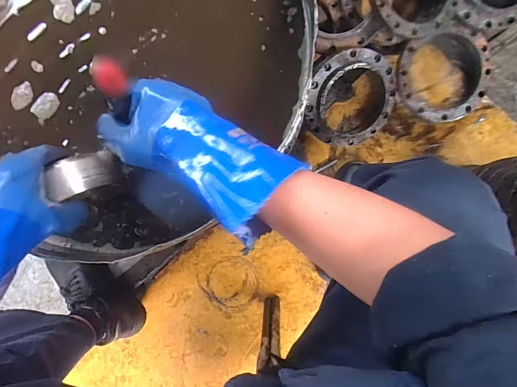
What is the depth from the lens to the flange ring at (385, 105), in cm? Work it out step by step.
Opposite edges: (351, 47), (350, 145)
Actual size across the line of sight ≈ 20.3 cm
Size in the image = √((351 − 350)² + (145 − 47)²) = 98 px
Focal length ≈ 340 px
Depth = focal length × actual size / size in the image = 340 × 20.3 / 98 = 70.4 cm
